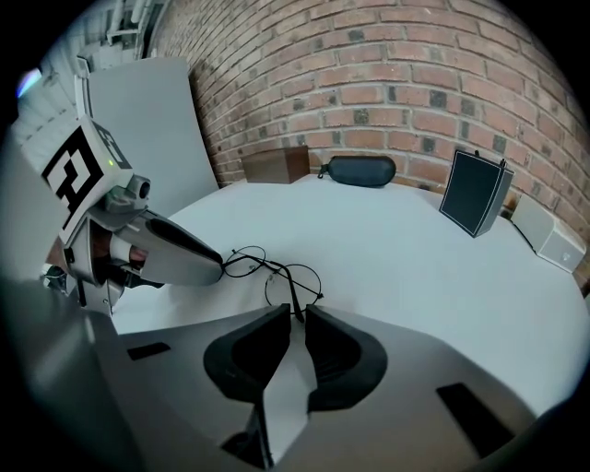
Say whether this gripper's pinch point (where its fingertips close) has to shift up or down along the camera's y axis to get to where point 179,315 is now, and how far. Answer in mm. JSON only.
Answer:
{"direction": "down", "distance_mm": 40}

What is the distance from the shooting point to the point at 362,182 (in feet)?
0.989

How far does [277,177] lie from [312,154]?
0.146 meters

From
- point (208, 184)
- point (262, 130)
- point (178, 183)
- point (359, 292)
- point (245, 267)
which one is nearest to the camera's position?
point (359, 292)

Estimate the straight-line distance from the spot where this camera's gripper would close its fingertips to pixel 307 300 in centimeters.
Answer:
2.6

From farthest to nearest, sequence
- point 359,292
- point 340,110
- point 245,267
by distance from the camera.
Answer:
point 340,110 > point 245,267 > point 359,292

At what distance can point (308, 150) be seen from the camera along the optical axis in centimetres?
42.0

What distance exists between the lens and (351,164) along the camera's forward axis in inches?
11.47

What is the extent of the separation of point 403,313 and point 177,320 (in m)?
0.235

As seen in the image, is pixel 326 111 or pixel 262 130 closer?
pixel 326 111

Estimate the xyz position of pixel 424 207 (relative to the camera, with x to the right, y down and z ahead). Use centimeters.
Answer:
(24.7, -5.7, 21.3)

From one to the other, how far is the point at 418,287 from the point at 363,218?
132 millimetres

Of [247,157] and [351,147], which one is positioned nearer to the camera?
[351,147]

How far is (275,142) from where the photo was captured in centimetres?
46.2

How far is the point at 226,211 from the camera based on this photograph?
316mm

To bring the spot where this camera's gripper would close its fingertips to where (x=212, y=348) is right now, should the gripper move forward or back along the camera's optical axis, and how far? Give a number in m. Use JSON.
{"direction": "back", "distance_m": 0.061}

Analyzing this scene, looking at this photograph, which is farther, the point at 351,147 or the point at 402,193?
the point at 351,147

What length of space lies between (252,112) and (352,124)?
1.284 feet

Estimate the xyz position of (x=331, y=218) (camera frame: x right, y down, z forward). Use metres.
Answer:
(0.056, -0.032, 0.225)

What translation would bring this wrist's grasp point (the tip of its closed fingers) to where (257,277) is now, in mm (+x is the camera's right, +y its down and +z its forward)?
(-39, -6, 48)

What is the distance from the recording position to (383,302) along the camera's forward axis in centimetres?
10.9

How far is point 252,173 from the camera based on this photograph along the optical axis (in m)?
0.446

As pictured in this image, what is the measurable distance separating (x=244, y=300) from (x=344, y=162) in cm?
33.9

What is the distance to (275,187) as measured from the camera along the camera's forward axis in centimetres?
38.9

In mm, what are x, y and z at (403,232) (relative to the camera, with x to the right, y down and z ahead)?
(152, -6, 172)

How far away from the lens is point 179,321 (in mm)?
117

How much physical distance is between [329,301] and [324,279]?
0.025 m
